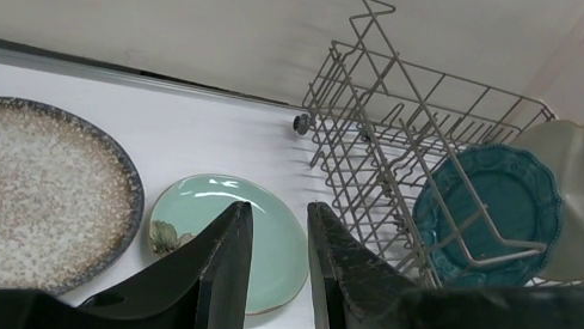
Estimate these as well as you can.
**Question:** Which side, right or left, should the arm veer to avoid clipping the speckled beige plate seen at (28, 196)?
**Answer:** right

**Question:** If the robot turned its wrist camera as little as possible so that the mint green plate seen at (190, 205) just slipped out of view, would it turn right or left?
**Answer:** right

